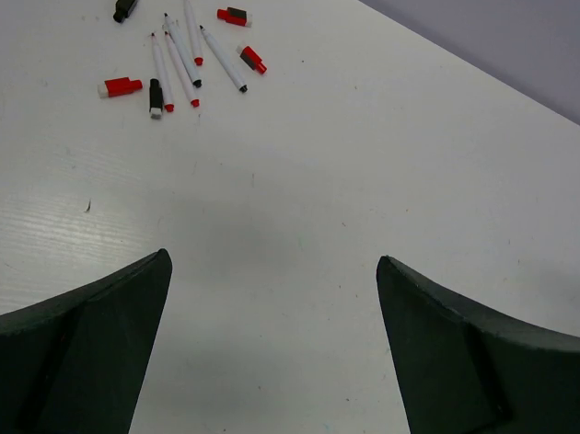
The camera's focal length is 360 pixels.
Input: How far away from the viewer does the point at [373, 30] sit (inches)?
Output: 20.9 in
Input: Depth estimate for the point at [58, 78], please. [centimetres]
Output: 33.6 cm
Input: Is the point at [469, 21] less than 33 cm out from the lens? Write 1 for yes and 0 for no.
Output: 0
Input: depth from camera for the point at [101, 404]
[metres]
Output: 0.096 m
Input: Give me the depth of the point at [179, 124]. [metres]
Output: 0.379 m
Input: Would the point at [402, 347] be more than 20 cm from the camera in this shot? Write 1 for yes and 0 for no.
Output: 0
